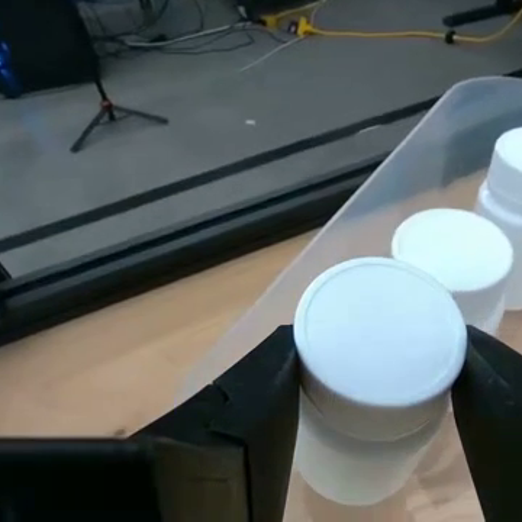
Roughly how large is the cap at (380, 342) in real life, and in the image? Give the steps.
Real size ≈ 3.7 cm
Endpoints: (380, 258), (380, 440)
Size in the image = 440 − 258 = 182 px
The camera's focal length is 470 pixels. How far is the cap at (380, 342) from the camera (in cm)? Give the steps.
Depth = focal length × real size / size in the image = 470 × 3.7 / 182 = 9.6 cm
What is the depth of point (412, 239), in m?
0.137
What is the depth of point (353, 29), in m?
2.396
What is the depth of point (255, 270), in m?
0.233
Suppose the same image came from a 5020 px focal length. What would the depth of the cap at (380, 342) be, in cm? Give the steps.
Depth = focal length × real size / size in the image = 5020 × 3.7 / 182 = 102.1 cm
